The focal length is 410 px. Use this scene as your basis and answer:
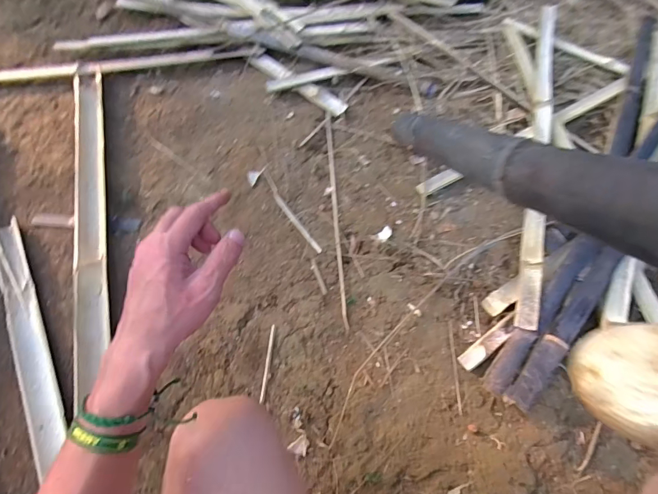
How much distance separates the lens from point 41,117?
102.8cm

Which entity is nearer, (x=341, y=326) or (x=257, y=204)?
(x=341, y=326)

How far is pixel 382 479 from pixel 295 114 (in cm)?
80.1

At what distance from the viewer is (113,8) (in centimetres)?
122.8

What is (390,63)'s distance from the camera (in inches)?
41.96

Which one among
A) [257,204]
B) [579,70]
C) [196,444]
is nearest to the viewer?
[196,444]

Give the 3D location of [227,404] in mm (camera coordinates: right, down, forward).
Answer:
(-99, 154, 398)

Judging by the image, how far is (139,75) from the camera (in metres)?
1.088

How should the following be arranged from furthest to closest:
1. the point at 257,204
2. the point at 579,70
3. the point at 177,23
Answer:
the point at 177,23 > the point at 579,70 > the point at 257,204

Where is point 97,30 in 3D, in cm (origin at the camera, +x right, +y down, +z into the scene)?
(-68.3, -64.0, 120.3)

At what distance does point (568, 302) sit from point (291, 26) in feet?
3.105

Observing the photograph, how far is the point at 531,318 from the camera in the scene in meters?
0.704

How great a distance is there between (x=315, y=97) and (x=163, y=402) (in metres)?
0.751

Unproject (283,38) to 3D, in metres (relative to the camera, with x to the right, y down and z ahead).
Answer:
(-0.118, -0.544, 1.063)

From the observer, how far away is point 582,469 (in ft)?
2.126

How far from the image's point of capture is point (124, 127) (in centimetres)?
100.1

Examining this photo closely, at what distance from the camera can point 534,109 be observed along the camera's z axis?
95.6 centimetres

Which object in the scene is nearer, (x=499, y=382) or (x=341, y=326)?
(x=499, y=382)

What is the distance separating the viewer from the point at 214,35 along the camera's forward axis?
1.109 m

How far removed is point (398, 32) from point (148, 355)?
1080mm

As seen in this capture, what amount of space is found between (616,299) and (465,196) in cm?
33.6

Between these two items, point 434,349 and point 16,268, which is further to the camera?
point 16,268

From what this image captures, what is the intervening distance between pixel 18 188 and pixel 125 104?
1.042ft
